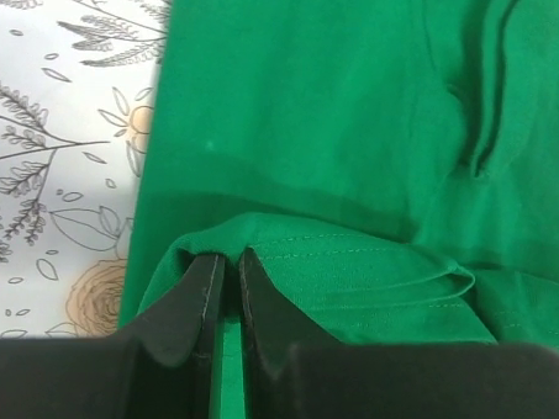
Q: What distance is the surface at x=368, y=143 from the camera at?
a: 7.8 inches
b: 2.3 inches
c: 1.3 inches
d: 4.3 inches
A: a
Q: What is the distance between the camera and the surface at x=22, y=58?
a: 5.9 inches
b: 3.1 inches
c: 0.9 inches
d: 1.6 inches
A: a
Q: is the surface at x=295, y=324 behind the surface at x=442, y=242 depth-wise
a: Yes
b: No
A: b
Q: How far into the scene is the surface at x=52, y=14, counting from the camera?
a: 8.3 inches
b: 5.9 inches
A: b
